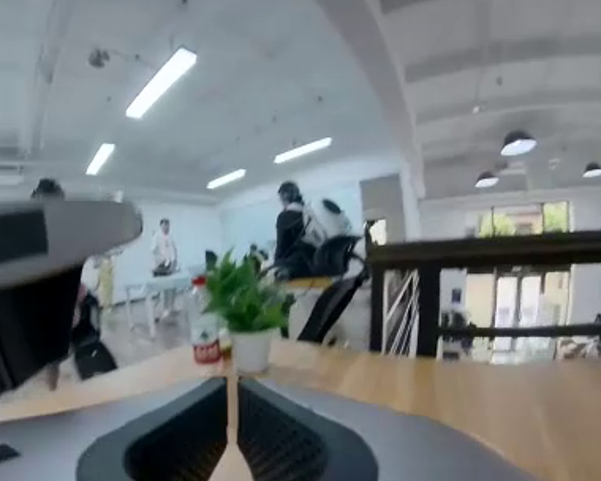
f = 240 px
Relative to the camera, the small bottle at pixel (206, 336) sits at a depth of 46 cm.
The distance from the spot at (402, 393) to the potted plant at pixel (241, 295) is 39 cm.
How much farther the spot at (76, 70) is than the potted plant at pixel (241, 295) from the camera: 140 cm.
